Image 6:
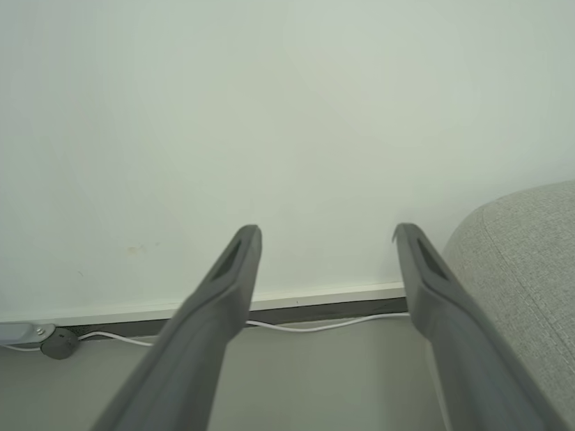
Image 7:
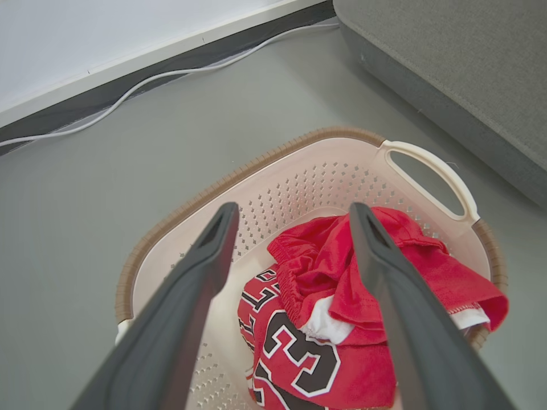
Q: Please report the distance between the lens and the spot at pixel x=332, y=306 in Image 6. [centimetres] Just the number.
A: 57.1
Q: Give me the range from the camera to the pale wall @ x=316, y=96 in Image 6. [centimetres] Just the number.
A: 40.6
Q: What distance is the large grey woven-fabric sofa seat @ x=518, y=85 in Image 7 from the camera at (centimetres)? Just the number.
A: 26.0
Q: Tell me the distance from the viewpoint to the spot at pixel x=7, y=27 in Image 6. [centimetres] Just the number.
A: 39.2
